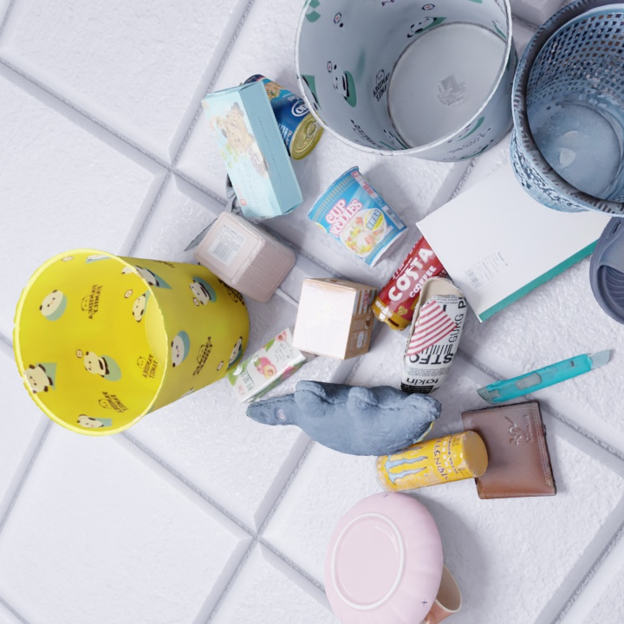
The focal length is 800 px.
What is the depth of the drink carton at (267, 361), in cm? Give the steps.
Endpoints: (234, 392), (295, 347)
Physical span ≈ 10.8 cm
Span in the image = √((295 - 234)² + (392 - 347)²) = 76 px
Depth = focal length · physical span / span in the image = 800 · 10.8 / 76 = 113.7 cm
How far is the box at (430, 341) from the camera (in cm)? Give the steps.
Endpoints: (448, 278), (413, 392)
Physical span ≈ 15.2 cm
Span in the image = √((448 - 413)² + (392 - 278)²) = 119 px
Depth = focal length · physical span / span in the image = 800 · 15.2 / 119 = 102.2 cm
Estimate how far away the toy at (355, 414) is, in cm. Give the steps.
Endpoints: (246, 412), (432, 425)
Physical span ≈ 24.3 cm
Span in the image = √((432 - 246)² + (425 - 412)²) = 186 px
Depth = focal length · physical span / span in the image = 800 · 24.3 / 186 = 104.5 cm
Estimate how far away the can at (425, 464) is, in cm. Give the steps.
Endpoints: (378, 477), (486, 450)
Physical span ≈ 14.4 cm
Span in the image = √((486 - 378)² + (477 - 450)²) = 111 px
Depth = focal length · physical span / span in the image = 800 · 14.4 / 111 = 103.8 cm
